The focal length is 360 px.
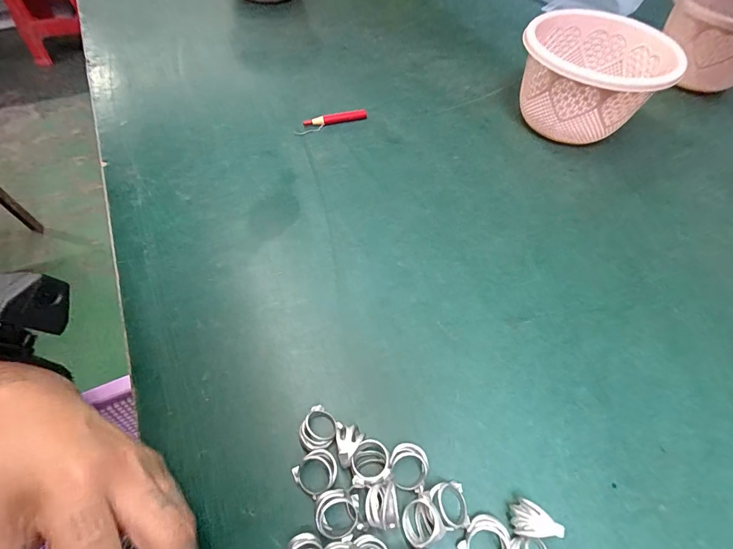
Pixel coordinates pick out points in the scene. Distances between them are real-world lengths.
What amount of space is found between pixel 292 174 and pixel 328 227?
3.04 inches

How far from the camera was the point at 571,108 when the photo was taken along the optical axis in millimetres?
361

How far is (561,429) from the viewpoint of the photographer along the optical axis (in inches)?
9.33

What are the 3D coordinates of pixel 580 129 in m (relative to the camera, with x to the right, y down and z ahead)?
(0.227, -0.153, 0.382)

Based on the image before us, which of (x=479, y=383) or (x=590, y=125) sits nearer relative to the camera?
(x=479, y=383)

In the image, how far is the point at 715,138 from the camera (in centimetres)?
41.7

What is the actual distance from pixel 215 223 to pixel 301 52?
30.5 centimetres

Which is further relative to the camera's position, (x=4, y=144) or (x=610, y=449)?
(x=4, y=144)

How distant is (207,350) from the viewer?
255 mm

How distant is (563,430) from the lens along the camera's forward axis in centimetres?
23.6

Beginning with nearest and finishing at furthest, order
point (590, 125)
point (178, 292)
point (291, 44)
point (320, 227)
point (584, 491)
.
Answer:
point (584, 491), point (178, 292), point (320, 227), point (590, 125), point (291, 44)

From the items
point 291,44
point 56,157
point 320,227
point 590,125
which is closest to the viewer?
point 320,227

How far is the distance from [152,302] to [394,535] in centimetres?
22.9

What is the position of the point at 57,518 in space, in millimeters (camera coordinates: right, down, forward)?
(-109, 86, 127)

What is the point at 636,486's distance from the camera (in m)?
0.219

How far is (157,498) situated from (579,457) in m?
0.236

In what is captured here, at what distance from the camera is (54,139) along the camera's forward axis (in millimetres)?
1278

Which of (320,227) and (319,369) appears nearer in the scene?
(319,369)

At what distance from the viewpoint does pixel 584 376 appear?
25.8 cm

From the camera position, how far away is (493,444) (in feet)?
0.755

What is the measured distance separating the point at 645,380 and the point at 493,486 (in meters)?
0.140

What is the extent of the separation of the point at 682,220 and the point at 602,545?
30.7cm

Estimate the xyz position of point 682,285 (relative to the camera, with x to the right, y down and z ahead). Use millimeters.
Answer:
(267, 9, 305)
